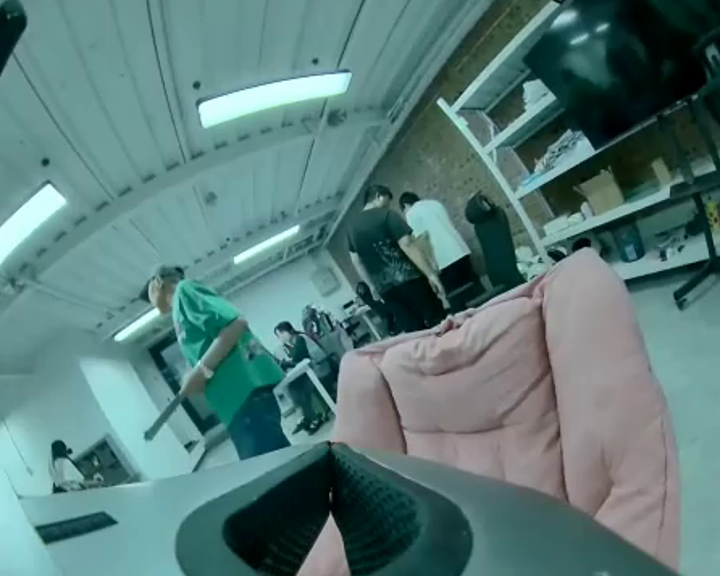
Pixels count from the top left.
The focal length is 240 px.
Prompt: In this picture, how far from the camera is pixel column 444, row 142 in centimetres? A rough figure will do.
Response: 262 cm

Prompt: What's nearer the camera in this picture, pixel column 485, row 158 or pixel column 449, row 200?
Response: pixel column 485, row 158

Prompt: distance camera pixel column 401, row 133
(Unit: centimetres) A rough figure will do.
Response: 299 cm

